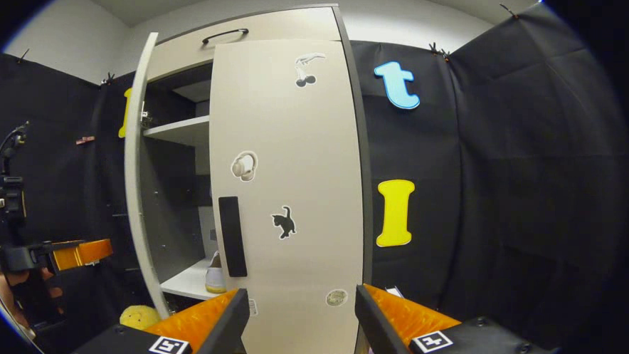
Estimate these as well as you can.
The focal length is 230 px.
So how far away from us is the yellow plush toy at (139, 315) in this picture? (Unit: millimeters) 479
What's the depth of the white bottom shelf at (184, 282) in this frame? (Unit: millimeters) 471
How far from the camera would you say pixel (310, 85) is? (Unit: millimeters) 398
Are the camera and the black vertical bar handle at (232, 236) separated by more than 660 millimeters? No.
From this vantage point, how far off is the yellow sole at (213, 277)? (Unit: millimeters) 452
